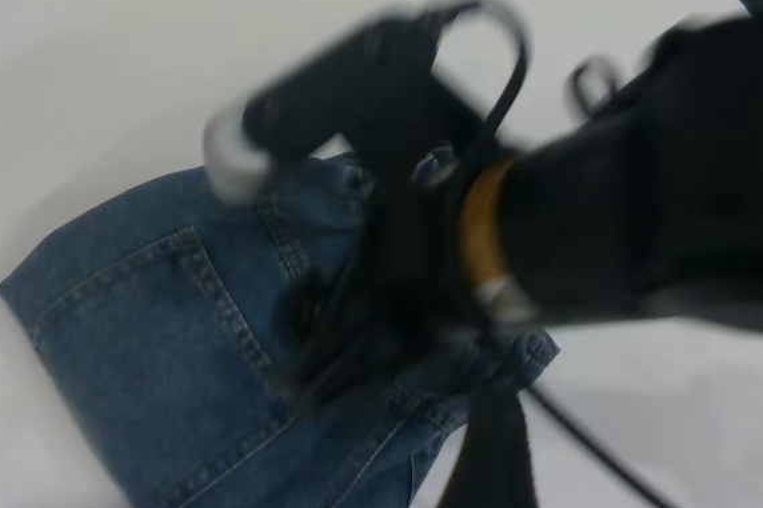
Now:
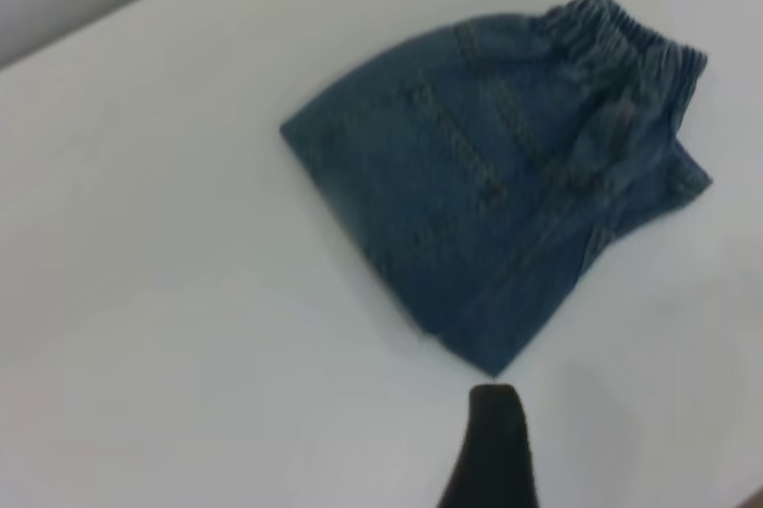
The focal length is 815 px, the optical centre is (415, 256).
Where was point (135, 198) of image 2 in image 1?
out of view
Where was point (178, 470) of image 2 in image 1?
out of view
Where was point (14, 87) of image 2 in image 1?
out of view
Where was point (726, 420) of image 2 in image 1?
out of view
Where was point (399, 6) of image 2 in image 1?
[217, 56]
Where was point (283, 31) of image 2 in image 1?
[45, 77]
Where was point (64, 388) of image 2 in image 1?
out of view
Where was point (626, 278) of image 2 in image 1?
hidden
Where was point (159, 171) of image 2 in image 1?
out of view
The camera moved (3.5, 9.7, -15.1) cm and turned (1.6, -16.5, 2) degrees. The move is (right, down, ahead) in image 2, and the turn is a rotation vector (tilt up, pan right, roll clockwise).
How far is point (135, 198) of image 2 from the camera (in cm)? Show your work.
In image 1: out of view, so can't triangulate
Depth ≈ 59.0 cm
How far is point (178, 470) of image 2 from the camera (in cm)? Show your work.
In image 1: out of view, so can't triangulate
Depth ≈ 52.0 cm
